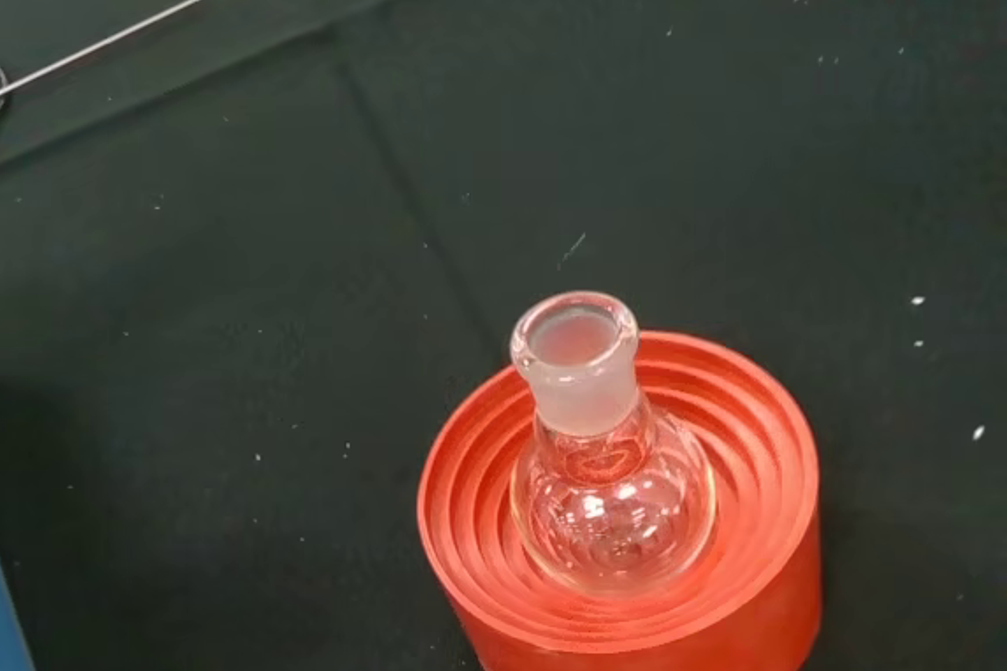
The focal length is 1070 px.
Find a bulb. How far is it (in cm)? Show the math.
Pixel: (614, 505)
Opposite edges: (511, 488), (661, 413)
Apparent span = √((661 − 511)² + (488 − 413)²) = 168 px
Actual span ≈ 4.1 cm
Distance = focal length × actual span / apparent span = 1070 × 4.1 / 168 = 26.1 cm
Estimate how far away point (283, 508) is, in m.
0.34
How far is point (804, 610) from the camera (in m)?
0.25
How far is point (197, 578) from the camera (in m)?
0.33
